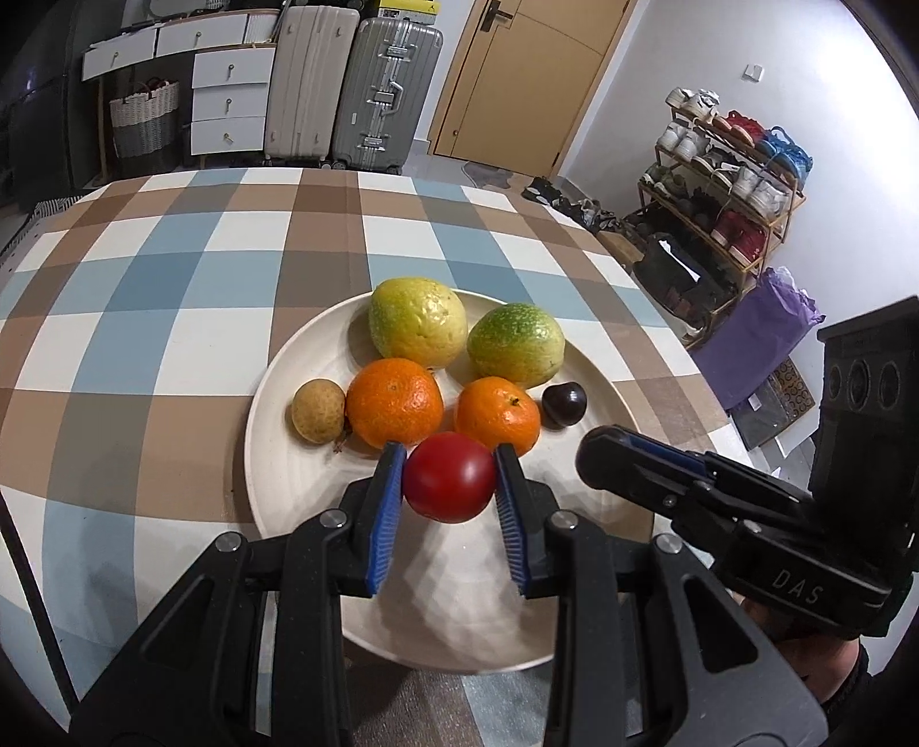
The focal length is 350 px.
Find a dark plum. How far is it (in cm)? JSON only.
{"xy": [565, 405], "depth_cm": 18.5}
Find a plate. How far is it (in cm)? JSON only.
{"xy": [269, 402], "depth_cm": 13.4}
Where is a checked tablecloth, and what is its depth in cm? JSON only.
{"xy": [172, 276], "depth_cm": 18.7}
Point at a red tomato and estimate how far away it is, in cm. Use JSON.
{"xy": [450, 486], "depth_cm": 10.5}
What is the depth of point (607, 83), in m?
1.635
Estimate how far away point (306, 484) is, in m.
0.133
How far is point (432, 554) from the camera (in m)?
0.132
